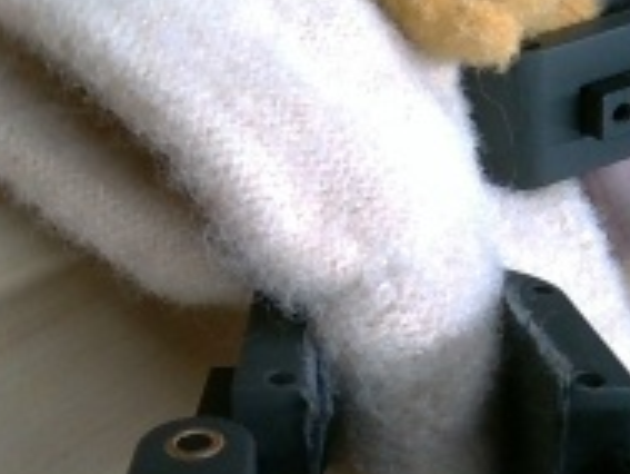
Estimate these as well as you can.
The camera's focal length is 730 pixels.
**Question:** i need the depth for point <471, 302>
I need it in meters. Roughly is fine. Format: JSON
**Answer:** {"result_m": 0.09}

**Question:** camera to the cream fabric located at <218, 135> distance pls
I need it in meters. Roughly is fine. Format: JSON
**Answer:** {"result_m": 0.08}

**Question:** How far away from the viewer does point <98, 368> sit, in meters? Roughly is fine. Format: JSON
**Answer:** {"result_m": 0.12}

**Question:** Please compute the straight-line distance between point <278, 101> and point <471, 302>. I need it in meters. Roughly is fine. Format: JSON
**Answer:** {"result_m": 0.03}

**Question:** From where this photo was taken, how far away is point <411, 148>, in meters? Roughly is fine. Format: JSON
**Answer:** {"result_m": 0.09}

**Question:** How far is point <415, 55> from me, looking through this camera, in meters? Roughly is fine. Format: JSON
**Answer:** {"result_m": 0.09}

